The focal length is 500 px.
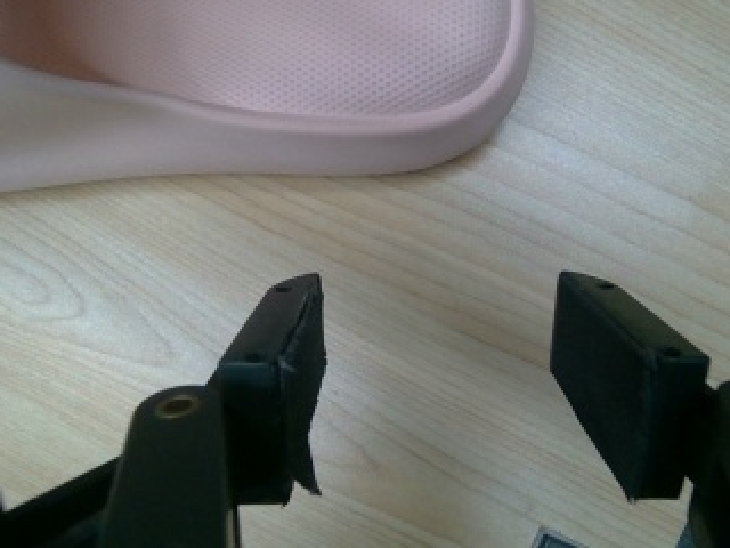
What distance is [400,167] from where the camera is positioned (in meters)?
0.164

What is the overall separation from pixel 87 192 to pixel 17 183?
0.067 ft

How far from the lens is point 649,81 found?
16.9cm

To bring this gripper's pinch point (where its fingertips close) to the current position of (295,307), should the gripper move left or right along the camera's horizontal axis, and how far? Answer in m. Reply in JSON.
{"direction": "left", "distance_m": 0.029}

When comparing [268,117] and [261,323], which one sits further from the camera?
[268,117]

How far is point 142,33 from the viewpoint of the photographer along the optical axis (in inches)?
6.28

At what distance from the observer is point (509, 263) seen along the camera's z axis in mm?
168

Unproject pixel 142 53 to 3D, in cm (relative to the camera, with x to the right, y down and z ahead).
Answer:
(-6.9, -6.9, 15.8)

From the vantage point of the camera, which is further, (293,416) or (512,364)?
(512,364)

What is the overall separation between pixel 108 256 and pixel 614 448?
0.171 meters

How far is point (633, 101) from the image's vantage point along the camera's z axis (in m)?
0.169

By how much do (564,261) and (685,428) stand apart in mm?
104

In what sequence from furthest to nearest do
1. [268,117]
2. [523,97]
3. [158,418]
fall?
[523,97] → [268,117] → [158,418]

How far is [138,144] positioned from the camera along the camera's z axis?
155 millimetres

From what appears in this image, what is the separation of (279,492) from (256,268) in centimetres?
11.0

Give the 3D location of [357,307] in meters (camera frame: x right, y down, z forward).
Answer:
(-0.002, 0.011, 0.172)

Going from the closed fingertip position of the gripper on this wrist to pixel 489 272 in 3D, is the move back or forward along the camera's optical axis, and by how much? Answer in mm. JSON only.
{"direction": "forward", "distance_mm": 57}

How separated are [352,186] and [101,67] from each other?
87 millimetres

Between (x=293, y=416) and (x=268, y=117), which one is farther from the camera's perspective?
(x=268, y=117)

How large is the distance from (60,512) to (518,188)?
0.500 feet

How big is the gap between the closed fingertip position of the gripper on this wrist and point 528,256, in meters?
0.070

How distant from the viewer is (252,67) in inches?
5.96

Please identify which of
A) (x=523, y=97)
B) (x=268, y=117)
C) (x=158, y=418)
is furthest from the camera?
(x=523, y=97)

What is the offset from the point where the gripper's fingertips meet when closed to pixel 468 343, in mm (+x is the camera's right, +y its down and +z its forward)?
(19, 17, 56)

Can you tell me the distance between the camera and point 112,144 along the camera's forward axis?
15.4cm

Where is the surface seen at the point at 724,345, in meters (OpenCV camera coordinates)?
(0.122, 0.025, 0.160)

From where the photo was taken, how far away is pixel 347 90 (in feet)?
0.487
